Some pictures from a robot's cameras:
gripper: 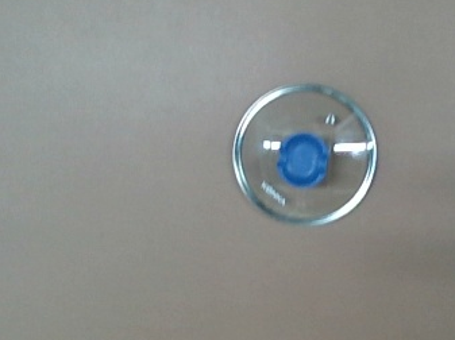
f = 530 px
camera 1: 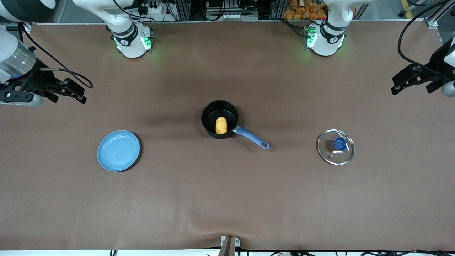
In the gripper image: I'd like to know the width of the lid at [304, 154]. The estimated width of the lid at [304, 154] is 17.2cm.
